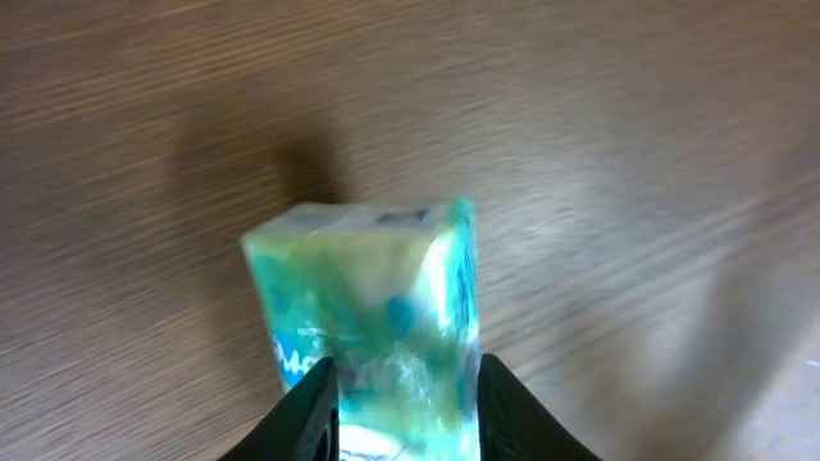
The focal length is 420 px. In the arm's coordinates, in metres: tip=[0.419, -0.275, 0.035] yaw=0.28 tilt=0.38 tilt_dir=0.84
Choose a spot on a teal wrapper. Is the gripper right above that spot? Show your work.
Teal wrapper: at (363, 268)
Spot straight below the gripper: (407, 378)
Error right in the picture ≈ -0.010 m
Error up in the picture ≈ 0.028 m
Picture right, in the arm's axes = (cos(yaw), sin(yaw)) = (cos(0.28), sin(0.28)) = (0.961, 0.276)
Picture up, in the arm's axes = (-sin(yaw), cos(yaw)) = (-0.276, 0.961)
Move = error right × picture right + error up × picture up = -0.010 × (0.961, 0.276) + 0.028 × (-0.276, 0.961) = (-0.017, 0.024) m
New position = tip + move = (0.419, -0.275) + (-0.017, 0.024) = (0.402, -0.251) m
Length of the move = √((-0.017)² + 0.024²) = 0.029 m
Lined up (within 0.02 m)? 0.029 ≥ 0.02, so no
